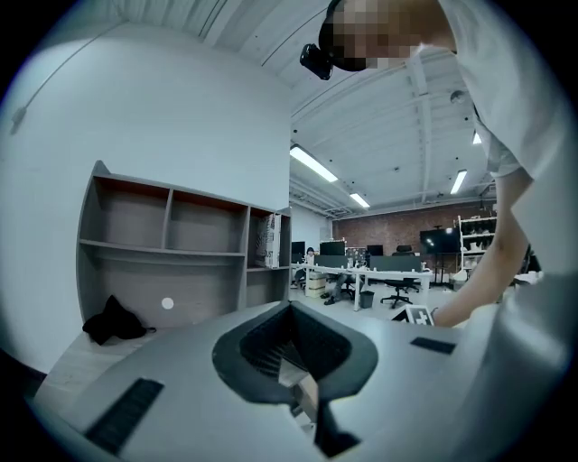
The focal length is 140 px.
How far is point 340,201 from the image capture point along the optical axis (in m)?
4.682

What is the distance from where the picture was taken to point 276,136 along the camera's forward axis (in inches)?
35.76

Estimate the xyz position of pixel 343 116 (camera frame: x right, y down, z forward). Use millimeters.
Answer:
(808, -1667, 1531)

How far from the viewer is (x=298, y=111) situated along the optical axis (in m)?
1.528

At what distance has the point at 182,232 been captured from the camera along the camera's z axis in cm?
49.0

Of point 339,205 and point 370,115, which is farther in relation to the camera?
point 339,205

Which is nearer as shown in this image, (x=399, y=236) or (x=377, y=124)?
(x=377, y=124)

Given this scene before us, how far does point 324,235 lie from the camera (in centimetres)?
578.3

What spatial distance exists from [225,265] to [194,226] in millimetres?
228

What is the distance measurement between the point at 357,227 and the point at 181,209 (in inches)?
219.22

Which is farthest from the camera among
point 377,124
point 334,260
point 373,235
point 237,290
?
point 373,235

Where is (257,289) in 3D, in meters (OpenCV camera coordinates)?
(-0.165, 0.319, 0.713)

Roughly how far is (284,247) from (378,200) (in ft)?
16.057

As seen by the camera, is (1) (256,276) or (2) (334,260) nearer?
(1) (256,276)

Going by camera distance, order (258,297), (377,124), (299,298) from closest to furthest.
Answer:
(258,297), (377,124), (299,298)

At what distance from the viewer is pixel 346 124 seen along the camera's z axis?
1.647 m

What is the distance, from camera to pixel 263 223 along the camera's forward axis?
704 millimetres

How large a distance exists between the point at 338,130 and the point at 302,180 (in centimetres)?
166.2

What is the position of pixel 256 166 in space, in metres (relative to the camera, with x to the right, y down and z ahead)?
(-0.192, -0.400, 0.769)

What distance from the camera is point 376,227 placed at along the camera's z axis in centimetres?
454.6

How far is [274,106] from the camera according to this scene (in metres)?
0.919

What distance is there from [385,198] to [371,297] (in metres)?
3.406

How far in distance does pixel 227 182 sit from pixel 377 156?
9.623 feet
